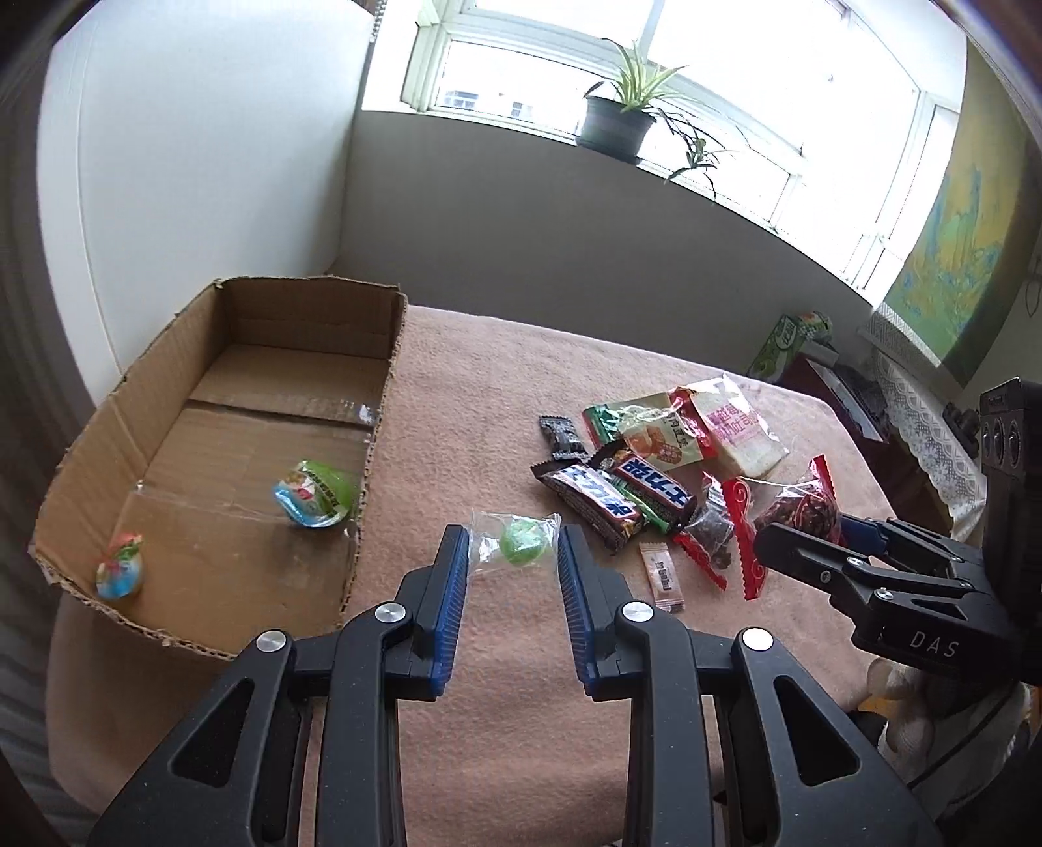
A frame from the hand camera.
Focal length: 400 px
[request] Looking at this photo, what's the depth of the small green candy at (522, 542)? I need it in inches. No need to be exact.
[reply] The small green candy at (522, 542) lies at roughly 5 in from the camera.
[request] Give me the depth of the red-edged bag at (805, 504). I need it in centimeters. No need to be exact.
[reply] From where the picture was taken, the red-edged bag at (805, 504) is about 14 cm away.
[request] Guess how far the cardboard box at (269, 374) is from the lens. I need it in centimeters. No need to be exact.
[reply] The z-distance from the camera to the cardboard box at (269, 374) is 26 cm.
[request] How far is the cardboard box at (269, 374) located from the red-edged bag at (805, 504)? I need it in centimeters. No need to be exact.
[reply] The 3D distance between the cardboard box at (269, 374) and the red-edged bag at (805, 504) comes to 35 cm.
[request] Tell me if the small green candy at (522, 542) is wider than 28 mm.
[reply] no
